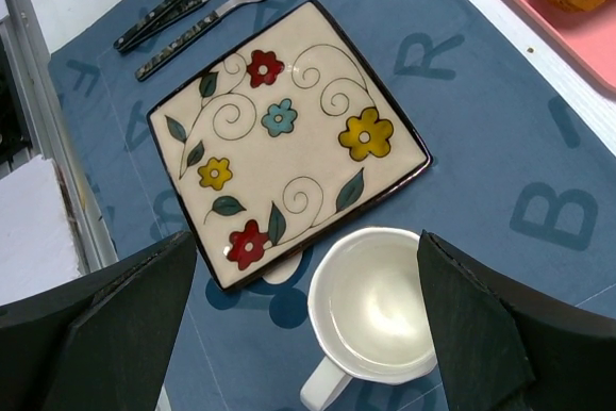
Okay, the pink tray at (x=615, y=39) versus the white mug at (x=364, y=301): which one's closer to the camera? white mug
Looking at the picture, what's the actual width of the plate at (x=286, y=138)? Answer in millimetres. 213
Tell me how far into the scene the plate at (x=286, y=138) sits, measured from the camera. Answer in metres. 0.385
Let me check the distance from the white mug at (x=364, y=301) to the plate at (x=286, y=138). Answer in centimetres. 18.4
